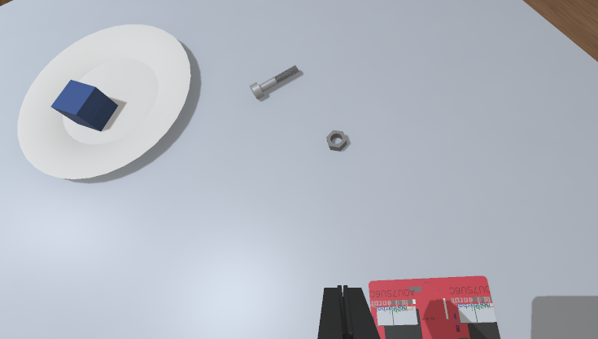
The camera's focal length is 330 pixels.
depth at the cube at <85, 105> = 33 centimeters
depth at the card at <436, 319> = 23 centimeters
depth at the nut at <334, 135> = 30 centimeters
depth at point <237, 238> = 28 centimeters
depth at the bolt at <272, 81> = 33 centimeters
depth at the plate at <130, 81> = 37 centimeters
